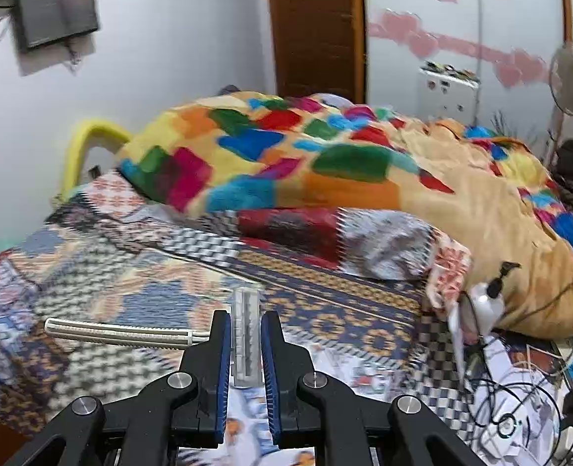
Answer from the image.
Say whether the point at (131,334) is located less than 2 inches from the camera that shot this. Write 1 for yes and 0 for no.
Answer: 0
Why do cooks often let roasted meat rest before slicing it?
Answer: Resting helps the meat hold on to more of its juices when it is cut.
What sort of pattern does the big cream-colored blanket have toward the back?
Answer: Large multicolored dots
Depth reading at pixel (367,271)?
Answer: 19.8 inches
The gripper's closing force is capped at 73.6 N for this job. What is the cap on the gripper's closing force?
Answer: 73.6 N
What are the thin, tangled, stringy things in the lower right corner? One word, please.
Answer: Cables
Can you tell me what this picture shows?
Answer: A robot's dark gripper is in front of a bed or couch piled with patchwork and colorful polka-dot bedding, with a tangle of cables at the right.
